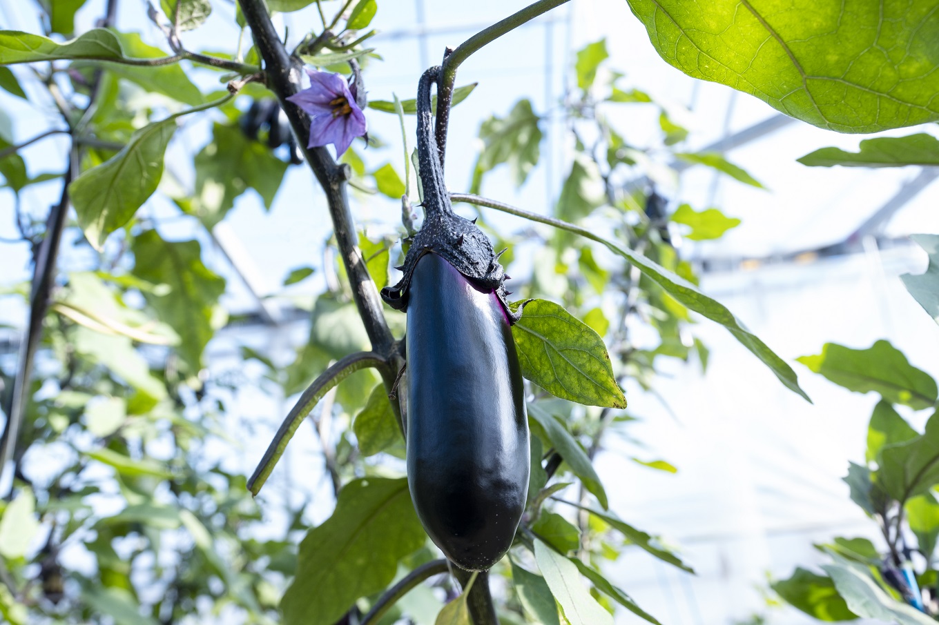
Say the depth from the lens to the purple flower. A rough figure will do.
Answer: around 527 mm
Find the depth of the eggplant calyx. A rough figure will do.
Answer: around 430 mm
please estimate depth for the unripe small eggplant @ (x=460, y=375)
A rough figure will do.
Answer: around 390 mm
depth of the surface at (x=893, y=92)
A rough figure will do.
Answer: around 395 mm
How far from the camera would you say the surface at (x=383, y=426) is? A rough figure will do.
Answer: around 547 mm
